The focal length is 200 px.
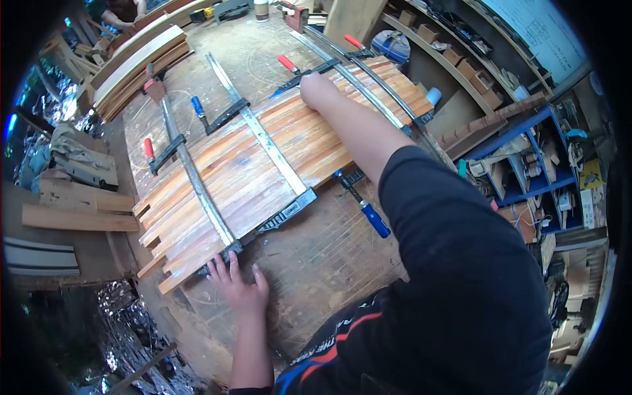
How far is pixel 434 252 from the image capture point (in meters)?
0.17

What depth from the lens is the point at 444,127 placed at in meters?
1.26

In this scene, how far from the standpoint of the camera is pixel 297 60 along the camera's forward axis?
65.5cm

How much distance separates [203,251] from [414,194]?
430mm

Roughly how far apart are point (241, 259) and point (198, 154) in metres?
0.30

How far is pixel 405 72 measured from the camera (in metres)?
1.56

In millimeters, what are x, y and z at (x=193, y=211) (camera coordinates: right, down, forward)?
(-280, 18, 423)

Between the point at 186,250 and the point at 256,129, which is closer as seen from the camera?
the point at 186,250

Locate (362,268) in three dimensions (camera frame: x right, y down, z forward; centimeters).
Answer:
(13.9, 17.4, 51.9)

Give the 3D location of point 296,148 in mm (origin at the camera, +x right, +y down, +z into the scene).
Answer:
(-36, -134, 475)

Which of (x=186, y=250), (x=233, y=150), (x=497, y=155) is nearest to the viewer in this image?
(x=186, y=250)

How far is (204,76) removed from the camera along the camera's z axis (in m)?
0.62

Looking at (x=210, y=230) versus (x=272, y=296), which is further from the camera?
(x=272, y=296)

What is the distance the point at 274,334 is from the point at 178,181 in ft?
1.56

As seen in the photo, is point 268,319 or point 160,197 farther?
point 268,319

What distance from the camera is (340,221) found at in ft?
1.76

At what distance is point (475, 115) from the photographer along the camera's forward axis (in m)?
1.06

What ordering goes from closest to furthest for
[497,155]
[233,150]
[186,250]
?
[186,250]
[233,150]
[497,155]

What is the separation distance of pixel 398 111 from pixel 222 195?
0.54 meters

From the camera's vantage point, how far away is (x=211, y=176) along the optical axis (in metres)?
0.45

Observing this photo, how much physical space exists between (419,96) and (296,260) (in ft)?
2.17

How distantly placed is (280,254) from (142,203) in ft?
1.37

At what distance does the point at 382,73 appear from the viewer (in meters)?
0.56
